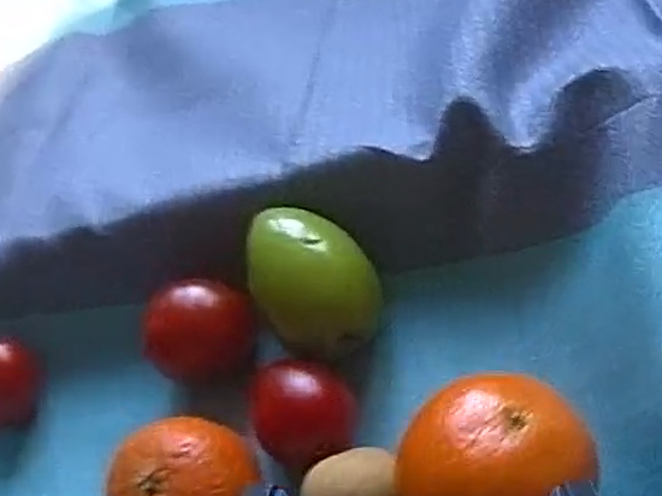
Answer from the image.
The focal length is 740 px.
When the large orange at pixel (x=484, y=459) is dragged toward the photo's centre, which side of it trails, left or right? right
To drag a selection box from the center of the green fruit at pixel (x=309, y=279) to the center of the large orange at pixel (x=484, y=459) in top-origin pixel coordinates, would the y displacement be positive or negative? positive
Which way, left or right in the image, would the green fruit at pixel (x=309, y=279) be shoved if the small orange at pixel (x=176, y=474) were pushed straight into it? right
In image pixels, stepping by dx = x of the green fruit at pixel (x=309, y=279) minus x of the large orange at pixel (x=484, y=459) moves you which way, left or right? left
